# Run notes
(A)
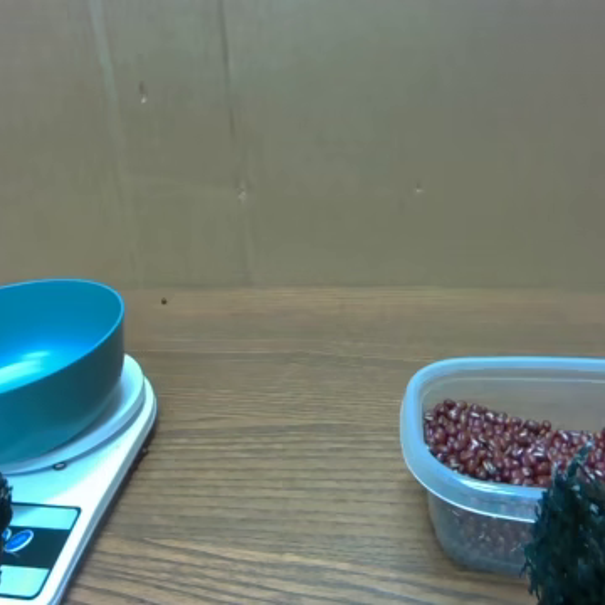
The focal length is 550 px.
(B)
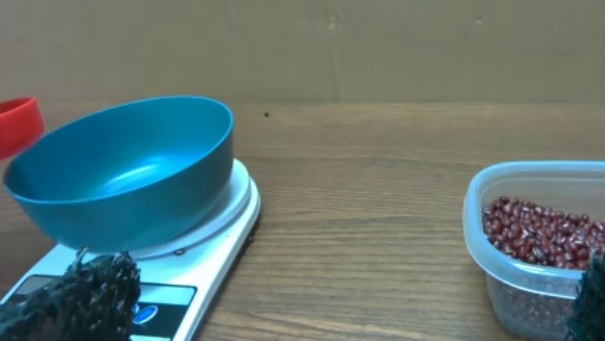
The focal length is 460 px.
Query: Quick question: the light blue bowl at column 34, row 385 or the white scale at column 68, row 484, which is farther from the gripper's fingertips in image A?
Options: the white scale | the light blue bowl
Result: the white scale
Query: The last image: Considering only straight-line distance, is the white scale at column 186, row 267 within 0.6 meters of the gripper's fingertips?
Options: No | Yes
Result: Yes
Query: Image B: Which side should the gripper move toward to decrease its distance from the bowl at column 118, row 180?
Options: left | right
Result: left
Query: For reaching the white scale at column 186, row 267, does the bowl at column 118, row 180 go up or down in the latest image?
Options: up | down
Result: down
